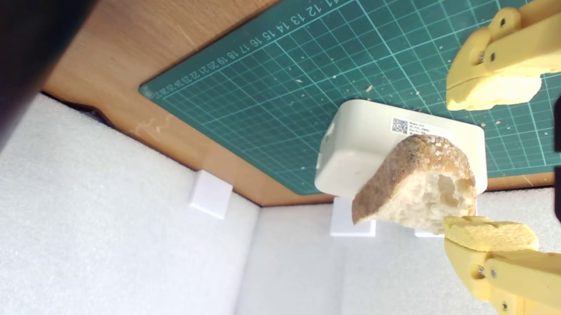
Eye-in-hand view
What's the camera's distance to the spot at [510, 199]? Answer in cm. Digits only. 38.5
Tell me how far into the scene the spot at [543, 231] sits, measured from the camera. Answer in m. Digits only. 0.351
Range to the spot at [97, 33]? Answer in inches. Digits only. 12.1
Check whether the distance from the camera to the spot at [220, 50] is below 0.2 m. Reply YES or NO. NO
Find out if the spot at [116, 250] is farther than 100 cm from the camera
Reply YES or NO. NO
